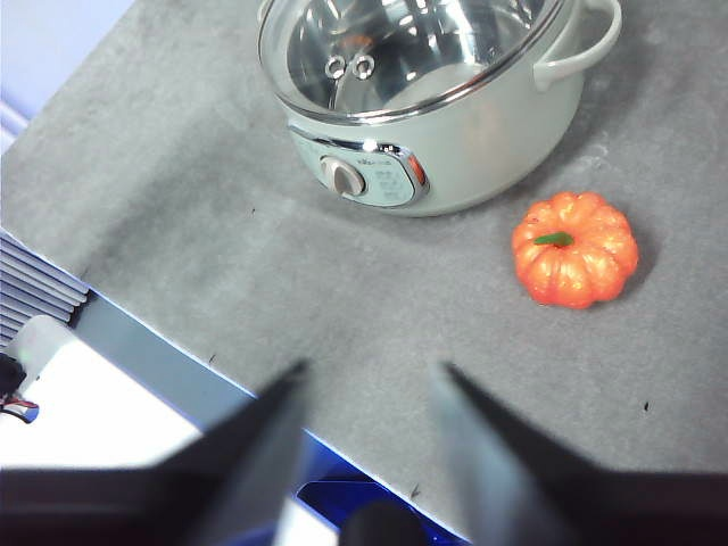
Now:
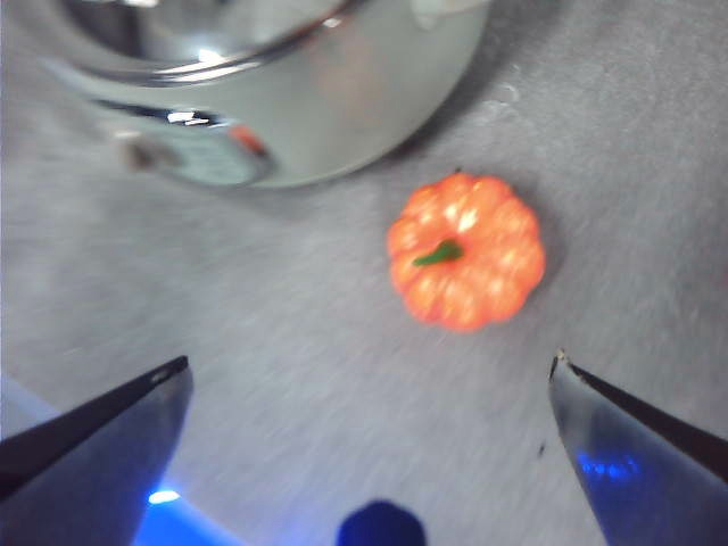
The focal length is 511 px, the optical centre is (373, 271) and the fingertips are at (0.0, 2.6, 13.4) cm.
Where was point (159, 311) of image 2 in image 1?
[329, 309]
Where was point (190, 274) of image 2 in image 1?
[353, 284]
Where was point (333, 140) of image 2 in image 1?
[471, 171]
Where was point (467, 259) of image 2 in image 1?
[576, 244]
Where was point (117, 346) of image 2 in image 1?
[295, 335]
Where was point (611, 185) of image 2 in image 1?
[688, 209]
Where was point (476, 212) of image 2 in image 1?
[580, 212]
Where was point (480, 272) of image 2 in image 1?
[587, 253]
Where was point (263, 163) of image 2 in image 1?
[420, 187]
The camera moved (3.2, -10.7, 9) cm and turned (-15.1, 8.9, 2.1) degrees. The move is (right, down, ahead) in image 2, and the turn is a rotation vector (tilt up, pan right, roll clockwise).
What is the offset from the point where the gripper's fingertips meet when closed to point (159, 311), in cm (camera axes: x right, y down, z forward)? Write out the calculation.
In image 1: (329, 309)
Lens distortion: small
Without the rotation = (329, 309) rotated by (15.1, -8.9, -2.1) degrees = (244, 175)
Shift in y = 175 - 311 = -136 px
Pixels from centre = 175 - 271 = -96 px
Depth = (focal length * move down - pixels from centre * move ahead) / shift = (511 * (-10.7) - (-96) * 9) / (-136) = (-5467.7 - (-864)) / (-136) = -4603.7 / (-136) = 33.9 cm
Right of the camera = (x - centre x) * depth / focal length = (159 - 373) * 33.9 / 511 = -14.2 cm
Down from the camera = (y - centre y) * depth / focal length = (311 - 271) * 33.9 / 511 = 2.7 cm
From the fingertips = (right, down, depth) - fingertips = (-14.2, 2.7, 33.9) - (0.0, 2.6, 13.4) = (-14.2, 0.1, 20.5) cm
Between the fingers? no
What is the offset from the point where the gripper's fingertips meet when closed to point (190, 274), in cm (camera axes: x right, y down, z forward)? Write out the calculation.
In image 1: (353, 284)
Lens distortion: small
Without the rotation = (353, 284) rotated by (15.1, -8.9, -2.1) degrees = (268, 148)
Shift in y = 148 - 274 = -126 px
Pixels from centre = 148 - 271 = -123 px
Depth = (focal length * move down - pixels from centre * move ahead) / shift = (511 * (-10.7) - (-123) * 9) / (-126) = (-5467.7 - (-1107)) / (-126) = -4360.7 / (-126) = 34.6 cm
Right of the camera = (x - centre x) * depth / focal length = (190 - 373) * 34.6 / 511 = -12.4 cm
Down from the camera = (y - centre y) * depth / focal length = (274 - 271) * 34.6 / 511 = 0.2 cm
From the fingertips = (right, down, depth) - fingertips = (-12.4, 0.2, 34.6) - (0.0, 2.6, 13.4) = (-12.4, -2.4, 21.2) cm
Between the fingers? no
